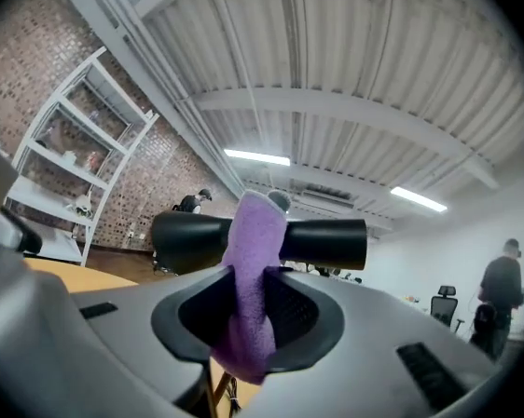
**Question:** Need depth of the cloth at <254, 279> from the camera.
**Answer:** 0.10 metres

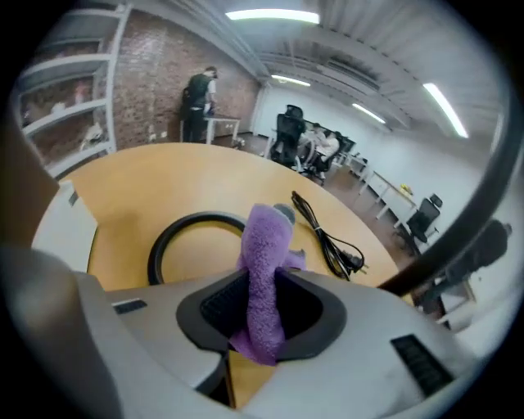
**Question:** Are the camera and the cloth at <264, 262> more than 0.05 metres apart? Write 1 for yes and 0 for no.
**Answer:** 1

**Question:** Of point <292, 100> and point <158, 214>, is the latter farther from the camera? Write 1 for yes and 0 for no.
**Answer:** 0

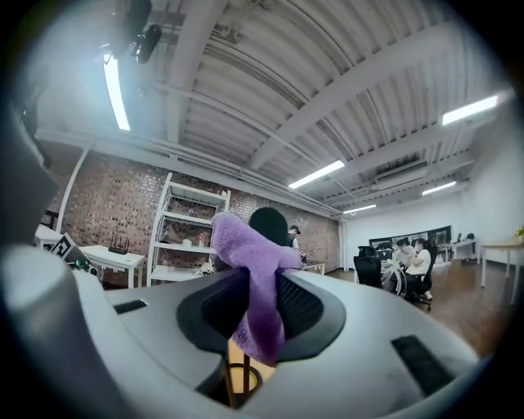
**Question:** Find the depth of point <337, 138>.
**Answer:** 1.81 metres

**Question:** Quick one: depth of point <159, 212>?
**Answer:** 1.32 metres

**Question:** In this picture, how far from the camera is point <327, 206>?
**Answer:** 3.94 metres

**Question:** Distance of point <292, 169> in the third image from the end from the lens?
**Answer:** 2.92 metres

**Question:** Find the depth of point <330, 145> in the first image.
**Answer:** 2.10 metres

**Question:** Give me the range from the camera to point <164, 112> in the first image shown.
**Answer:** 1.63 metres

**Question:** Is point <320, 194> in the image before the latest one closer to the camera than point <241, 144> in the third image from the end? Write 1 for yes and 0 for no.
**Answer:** 1

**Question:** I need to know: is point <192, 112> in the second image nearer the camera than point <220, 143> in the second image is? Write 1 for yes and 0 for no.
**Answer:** 1

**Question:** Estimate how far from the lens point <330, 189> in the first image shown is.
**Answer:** 3.31 metres

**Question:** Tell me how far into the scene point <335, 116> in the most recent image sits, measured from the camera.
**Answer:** 1.45 metres

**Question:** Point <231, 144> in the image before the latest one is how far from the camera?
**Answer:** 3.00 metres

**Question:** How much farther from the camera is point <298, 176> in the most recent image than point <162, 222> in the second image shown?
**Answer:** 2.94 metres

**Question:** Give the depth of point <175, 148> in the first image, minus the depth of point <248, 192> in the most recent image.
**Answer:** -0.82 metres

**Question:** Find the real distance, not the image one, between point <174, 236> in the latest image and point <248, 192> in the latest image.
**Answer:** 1.82 metres

